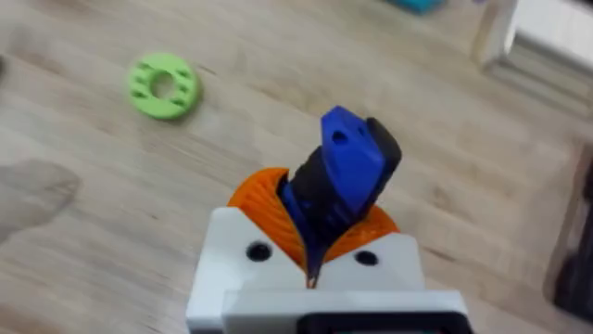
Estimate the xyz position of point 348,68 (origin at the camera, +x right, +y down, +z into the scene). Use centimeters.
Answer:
(7.2, -14.1, 50.8)

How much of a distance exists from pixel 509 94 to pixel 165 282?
0.565 meters

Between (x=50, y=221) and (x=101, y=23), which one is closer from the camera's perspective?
(x=50, y=221)

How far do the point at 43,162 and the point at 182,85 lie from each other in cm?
21.0

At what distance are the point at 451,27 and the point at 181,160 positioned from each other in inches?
18.03

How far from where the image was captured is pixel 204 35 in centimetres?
49.7

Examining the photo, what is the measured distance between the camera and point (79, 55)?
47.7cm

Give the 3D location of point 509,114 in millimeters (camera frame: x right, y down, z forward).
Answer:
(319, -73, 518)

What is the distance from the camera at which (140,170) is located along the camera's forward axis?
459 millimetres

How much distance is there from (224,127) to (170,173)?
0.317 ft

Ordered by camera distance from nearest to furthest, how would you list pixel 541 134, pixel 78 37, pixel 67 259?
pixel 67 259
pixel 78 37
pixel 541 134

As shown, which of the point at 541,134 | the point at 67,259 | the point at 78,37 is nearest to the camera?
the point at 67,259

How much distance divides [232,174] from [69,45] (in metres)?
0.295

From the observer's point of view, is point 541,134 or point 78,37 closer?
point 78,37

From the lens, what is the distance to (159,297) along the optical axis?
0.433 meters

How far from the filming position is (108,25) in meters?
0.487

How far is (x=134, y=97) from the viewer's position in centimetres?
45.4

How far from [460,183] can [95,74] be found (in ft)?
1.775

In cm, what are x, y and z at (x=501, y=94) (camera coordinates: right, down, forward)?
(30.8, -10.4, 51.8)

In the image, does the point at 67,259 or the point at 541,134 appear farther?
the point at 541,134

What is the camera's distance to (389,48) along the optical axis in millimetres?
518

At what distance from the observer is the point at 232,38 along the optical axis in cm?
50.0

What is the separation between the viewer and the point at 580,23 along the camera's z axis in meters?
0.494
